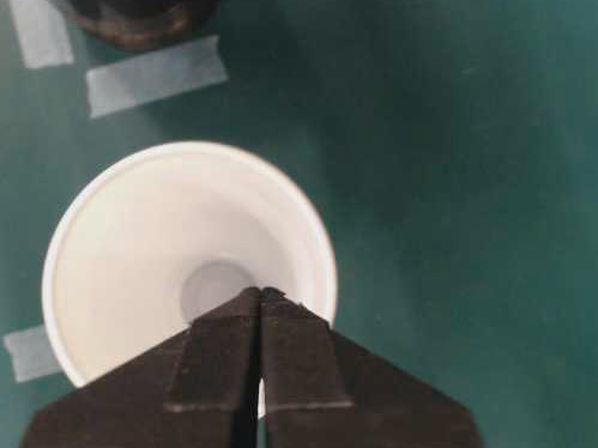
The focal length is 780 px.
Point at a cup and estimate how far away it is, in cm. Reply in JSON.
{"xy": [152, 248], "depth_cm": 25.5}
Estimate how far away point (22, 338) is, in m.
0.284
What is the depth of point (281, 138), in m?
0.285
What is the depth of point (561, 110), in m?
0.281
